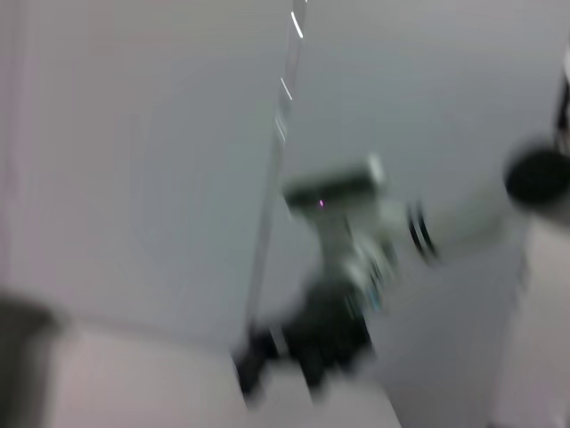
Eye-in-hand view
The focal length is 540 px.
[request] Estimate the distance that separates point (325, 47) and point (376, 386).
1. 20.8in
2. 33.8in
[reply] 1. 20.8in
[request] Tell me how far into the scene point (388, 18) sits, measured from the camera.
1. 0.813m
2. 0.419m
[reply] 1. 0.813m
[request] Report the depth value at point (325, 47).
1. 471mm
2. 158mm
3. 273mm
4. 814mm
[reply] 4. 814mm
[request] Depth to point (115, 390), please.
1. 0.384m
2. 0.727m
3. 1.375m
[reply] 2. 0.727m
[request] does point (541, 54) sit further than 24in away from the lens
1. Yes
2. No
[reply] 1. Yes
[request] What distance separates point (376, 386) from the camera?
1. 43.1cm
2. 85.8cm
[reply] 2. 85.8cm
